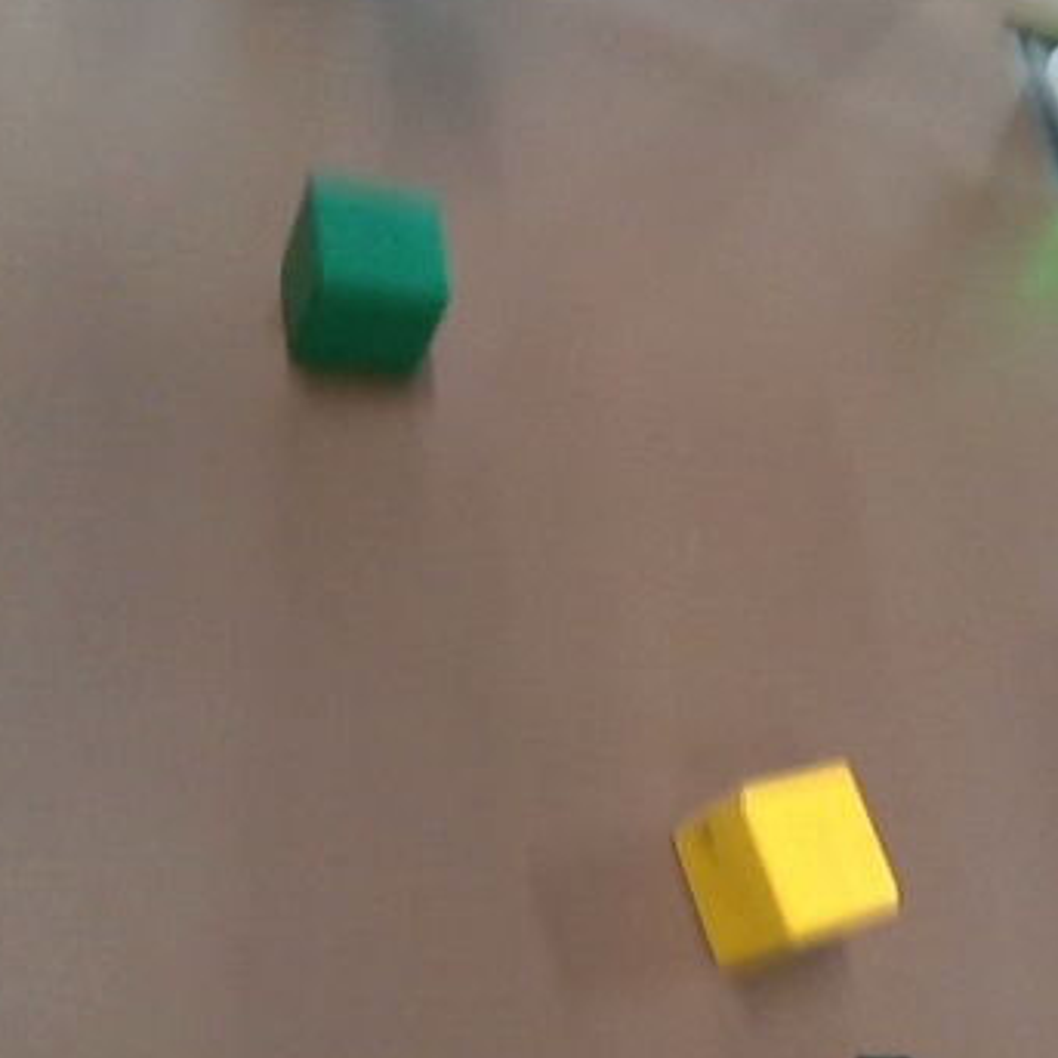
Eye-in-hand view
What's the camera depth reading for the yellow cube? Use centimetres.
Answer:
38.8
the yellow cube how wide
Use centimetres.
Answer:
6.5
